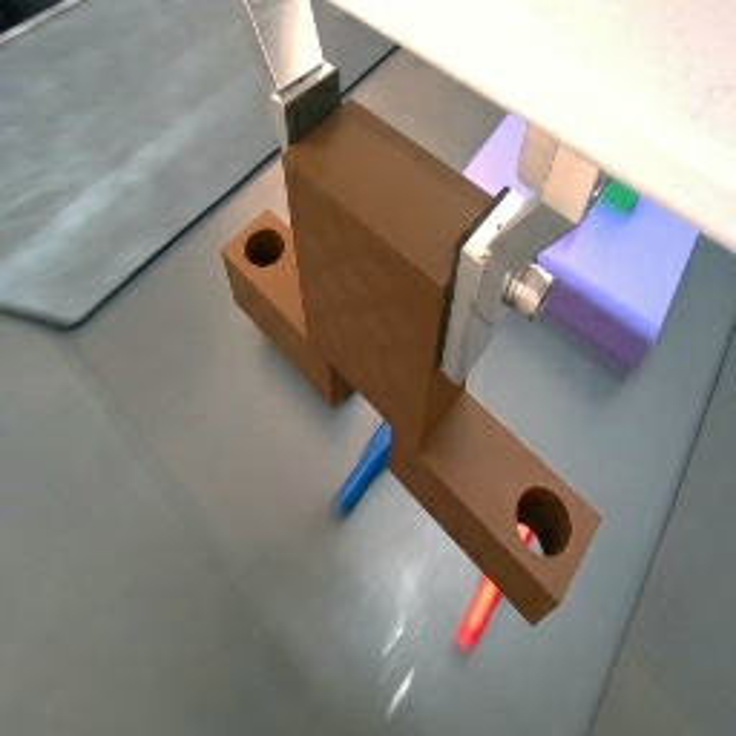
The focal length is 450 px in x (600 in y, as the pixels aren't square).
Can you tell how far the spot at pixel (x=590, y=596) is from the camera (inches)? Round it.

I'd estimate 14 inches.

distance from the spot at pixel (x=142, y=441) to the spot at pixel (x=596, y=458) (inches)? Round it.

Roughly 17 inches.

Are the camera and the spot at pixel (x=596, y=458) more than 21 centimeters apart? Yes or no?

yes

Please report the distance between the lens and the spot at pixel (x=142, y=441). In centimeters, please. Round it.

Estimated at 43 centimeters.

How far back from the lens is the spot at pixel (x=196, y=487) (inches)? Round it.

Estimated at 16 inches.

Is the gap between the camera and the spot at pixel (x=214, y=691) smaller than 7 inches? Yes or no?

no

